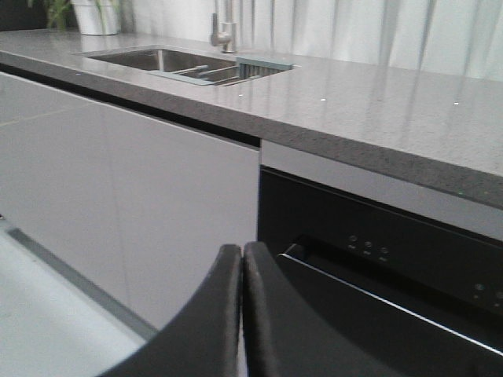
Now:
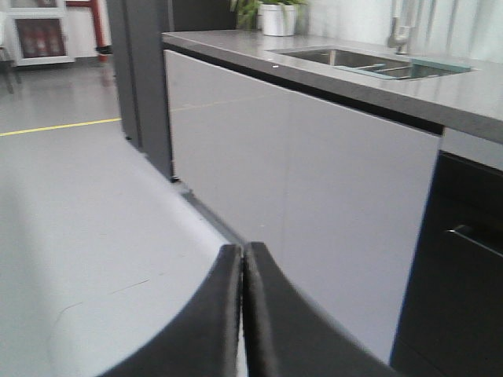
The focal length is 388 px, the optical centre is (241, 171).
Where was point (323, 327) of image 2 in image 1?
on the gripper
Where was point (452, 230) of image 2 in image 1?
[284, 254]
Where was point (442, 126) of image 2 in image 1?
[259, 139]
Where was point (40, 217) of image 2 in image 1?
out of view
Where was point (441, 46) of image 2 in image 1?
[266, 42]
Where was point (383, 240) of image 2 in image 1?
hidden
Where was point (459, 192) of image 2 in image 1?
[285, 210]
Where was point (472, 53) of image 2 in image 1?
[295, 47]
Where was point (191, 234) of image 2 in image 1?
[19, 283]
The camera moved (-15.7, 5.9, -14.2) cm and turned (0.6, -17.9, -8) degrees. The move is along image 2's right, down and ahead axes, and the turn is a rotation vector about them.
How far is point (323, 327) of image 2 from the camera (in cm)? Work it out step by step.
In image 1: it moves with the camera, so can't triangulate
Depth ≈ 7.4 cm
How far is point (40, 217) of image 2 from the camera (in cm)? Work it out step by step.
In image 1: out of view, so can't triangulate
Depth ≈ 190.3 cm
